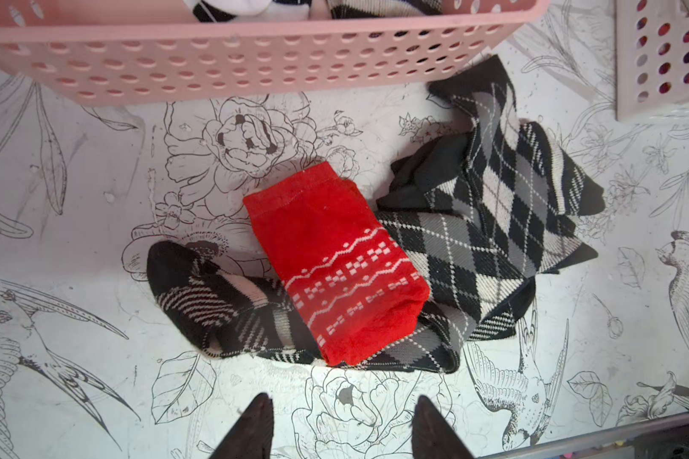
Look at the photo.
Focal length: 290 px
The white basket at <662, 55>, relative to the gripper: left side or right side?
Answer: right
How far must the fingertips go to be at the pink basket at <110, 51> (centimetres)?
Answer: approx. 17.1 centimetres
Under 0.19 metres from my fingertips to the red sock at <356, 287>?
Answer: yes
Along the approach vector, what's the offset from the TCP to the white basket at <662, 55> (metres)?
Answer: approx. 0.219 metres
